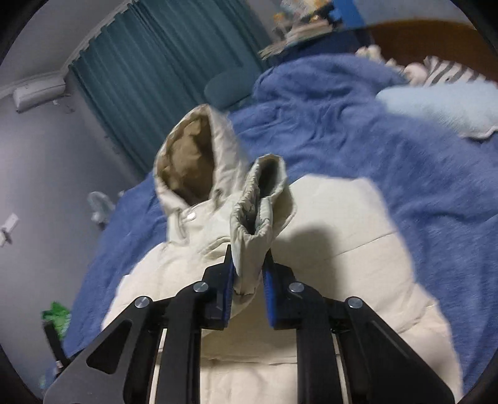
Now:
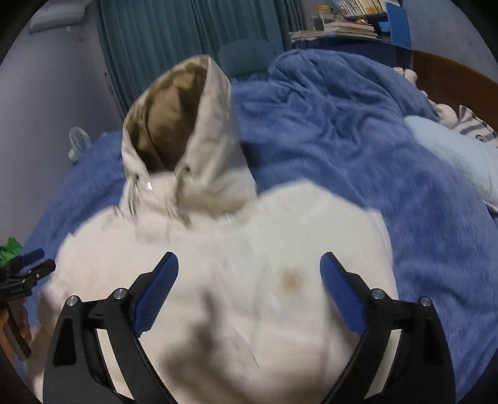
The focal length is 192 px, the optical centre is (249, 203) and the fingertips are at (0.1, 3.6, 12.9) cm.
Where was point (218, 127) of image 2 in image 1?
[233, 156]
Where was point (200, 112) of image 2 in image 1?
[215, 149]
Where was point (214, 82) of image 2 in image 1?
[218, 123]
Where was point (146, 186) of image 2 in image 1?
[190, 215]
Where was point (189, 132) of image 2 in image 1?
[211, 166]
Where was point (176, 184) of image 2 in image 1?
[214, 205]
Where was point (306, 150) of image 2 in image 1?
[303, 153]
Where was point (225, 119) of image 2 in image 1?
[235, 148]
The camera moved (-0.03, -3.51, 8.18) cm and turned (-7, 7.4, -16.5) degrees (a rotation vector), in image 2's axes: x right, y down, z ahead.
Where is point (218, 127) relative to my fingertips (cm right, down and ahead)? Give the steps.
Match in image 1: (233, 156)
Lens distortion: small
With the camera's turn undone = (233, 156) rotated by (7, -7.4, 16.5) degrees = (225, 123)
Parallax in x = 225 − 218 = 7 px, too small to triangulate
Depth by eye ≈ 23.0 cm
Right of the camera ≈ -4.0 cm
Down from the camera ≈ -9.8 cm
From the fingertips = (right, down, depth) − fingertips = (-4.0, -9.8, 23.0) − (0.1, 3.6, 12.9) = (-4.1, -13.4, 10.1) cm
Is that point where the fingertips would close? no
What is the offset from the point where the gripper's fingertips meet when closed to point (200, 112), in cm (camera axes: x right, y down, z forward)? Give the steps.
Match in image 1: (215, 149)
Lens distortion: too large to triangulate
Depth by eye ≈ 22.2 cm
Right of the camera ≈ -6.3 cm
Down from the camera ≈ -11.7 cm
From the fingertips = (right, down, depth) − fingertips = (-6.3, -11.7, 22.2) − (0.1, 3.6, 12.9) = (-6.4, -15.3, 9.3) cm
Is that point where the fingertips would close? no
